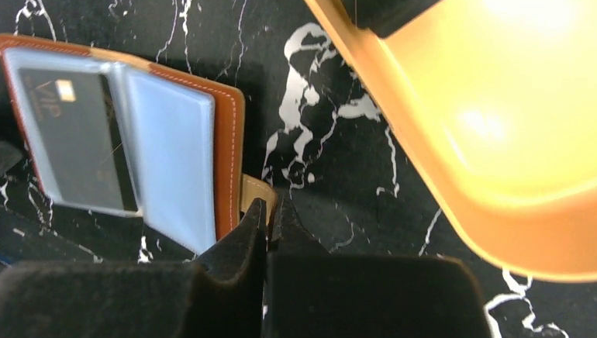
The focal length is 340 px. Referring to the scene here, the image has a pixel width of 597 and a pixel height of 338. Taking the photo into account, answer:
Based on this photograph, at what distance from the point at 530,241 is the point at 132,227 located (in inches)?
8.99

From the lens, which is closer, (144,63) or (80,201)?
(144,63)

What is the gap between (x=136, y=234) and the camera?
23.3 centimetres

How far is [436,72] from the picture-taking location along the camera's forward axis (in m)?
0.137

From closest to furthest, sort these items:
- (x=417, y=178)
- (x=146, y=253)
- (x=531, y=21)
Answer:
(x=531, y=21) < (x=417, y=178) < (x=146, y=253)

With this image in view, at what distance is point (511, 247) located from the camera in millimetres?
127

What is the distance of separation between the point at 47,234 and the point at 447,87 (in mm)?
304

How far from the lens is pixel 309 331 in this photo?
0.029 metres

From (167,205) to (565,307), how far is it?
21.7cm

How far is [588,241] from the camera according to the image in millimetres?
124

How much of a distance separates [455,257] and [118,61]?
19.9 cm

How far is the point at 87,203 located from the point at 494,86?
0.751 ft

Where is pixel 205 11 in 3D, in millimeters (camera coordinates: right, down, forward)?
(-43, -72, 152)

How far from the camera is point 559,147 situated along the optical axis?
0.449 ft

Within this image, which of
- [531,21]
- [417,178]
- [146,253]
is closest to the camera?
[531,21]

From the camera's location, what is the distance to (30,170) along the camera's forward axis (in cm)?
23.2

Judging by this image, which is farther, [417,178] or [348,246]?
[348,246]

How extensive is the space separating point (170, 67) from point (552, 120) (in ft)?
0.565

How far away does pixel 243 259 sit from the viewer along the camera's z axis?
0.261 feet

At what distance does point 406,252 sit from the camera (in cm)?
18.2

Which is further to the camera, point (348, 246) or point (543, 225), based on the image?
point (348, 246)

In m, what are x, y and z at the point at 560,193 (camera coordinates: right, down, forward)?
(0.110, 0.010, 0.142)

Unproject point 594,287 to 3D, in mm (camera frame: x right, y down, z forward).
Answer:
(142, 57, 164)
